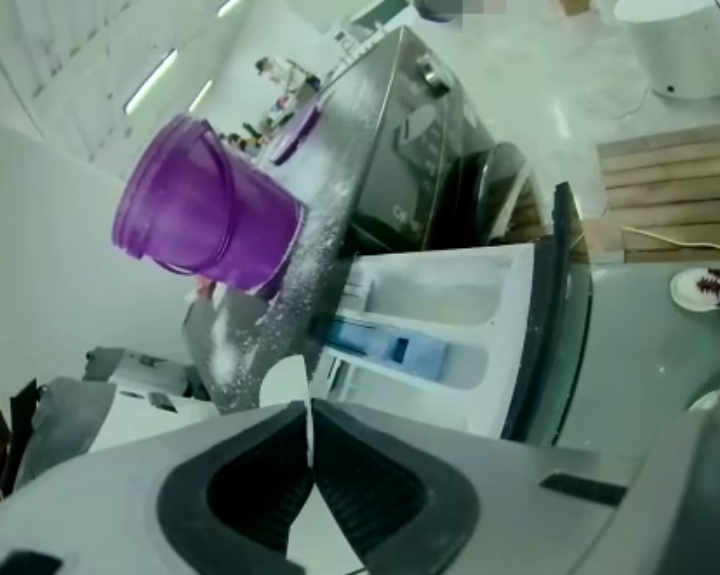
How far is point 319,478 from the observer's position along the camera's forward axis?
0.097m

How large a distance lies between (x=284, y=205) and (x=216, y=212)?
0.077m

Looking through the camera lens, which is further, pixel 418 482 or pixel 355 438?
pixel 355 438

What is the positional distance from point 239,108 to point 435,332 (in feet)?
22.064

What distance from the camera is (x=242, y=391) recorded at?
0.218m

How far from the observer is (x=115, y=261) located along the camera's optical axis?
3.238 ft

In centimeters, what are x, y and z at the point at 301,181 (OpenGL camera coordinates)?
(-7.3, 14.1, -32.6)

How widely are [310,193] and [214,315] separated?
0.251 meters

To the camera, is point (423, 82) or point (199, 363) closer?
point (423, 82)

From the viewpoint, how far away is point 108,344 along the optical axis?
958mm

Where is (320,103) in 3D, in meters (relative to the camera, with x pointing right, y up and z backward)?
(-0.060, 0.348, -0.429)

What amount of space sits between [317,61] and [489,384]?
645.5 centimetres

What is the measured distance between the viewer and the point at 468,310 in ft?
0.610

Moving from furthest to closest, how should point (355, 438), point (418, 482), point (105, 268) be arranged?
1. point (105, 268)
2. point (355, 438)
3. point (418, 482)

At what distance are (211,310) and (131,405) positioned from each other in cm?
23.3

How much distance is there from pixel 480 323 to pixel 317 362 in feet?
0.443

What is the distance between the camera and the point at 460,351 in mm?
175

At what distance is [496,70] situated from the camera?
63.20 inches

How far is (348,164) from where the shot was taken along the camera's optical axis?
0.803ft

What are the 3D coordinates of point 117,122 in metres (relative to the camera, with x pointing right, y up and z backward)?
(-3.130, 2.249, -2.179)

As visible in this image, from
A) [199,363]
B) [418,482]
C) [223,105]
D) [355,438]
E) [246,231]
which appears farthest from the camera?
[223,105]

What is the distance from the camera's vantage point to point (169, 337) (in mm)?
1184

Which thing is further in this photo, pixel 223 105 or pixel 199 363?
pixel 223 105
